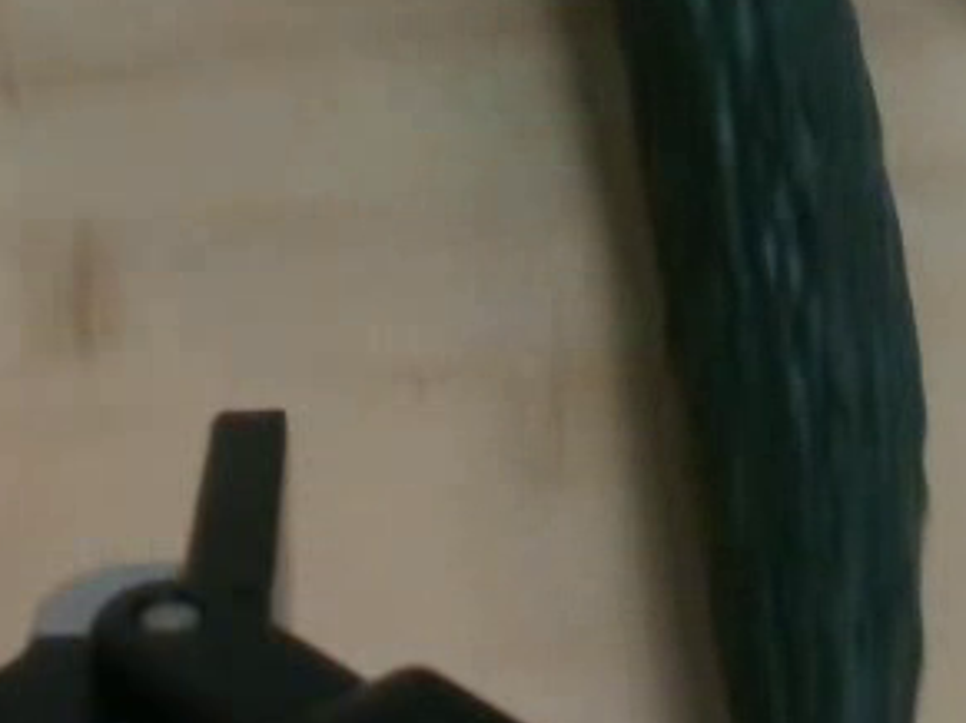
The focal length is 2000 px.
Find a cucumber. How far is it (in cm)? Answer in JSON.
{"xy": [795, 359], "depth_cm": 28.6}
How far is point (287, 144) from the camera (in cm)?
32.3
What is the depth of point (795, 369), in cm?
28.6
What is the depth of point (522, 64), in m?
0.323
